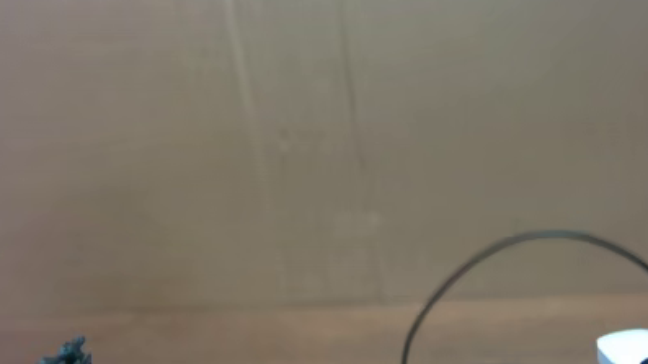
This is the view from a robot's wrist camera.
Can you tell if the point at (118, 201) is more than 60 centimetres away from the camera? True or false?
True
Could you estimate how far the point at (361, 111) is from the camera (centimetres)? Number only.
63.3
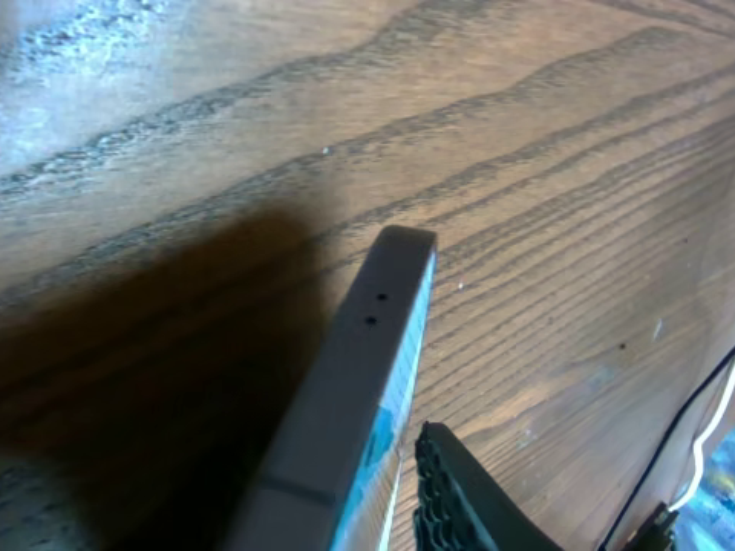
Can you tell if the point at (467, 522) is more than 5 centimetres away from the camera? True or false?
True
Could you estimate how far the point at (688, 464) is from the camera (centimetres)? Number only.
65.0
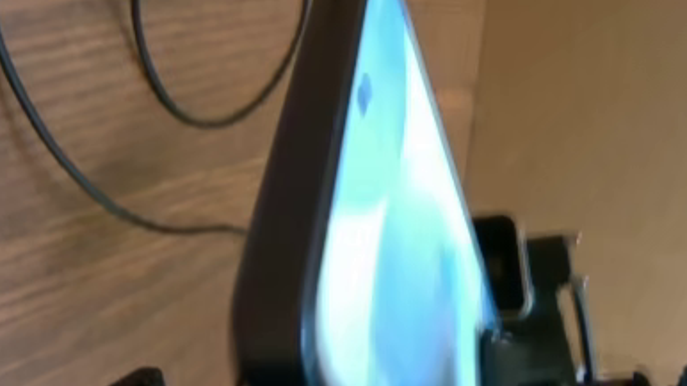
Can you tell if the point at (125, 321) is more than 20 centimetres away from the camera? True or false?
True
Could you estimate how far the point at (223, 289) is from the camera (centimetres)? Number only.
45.5
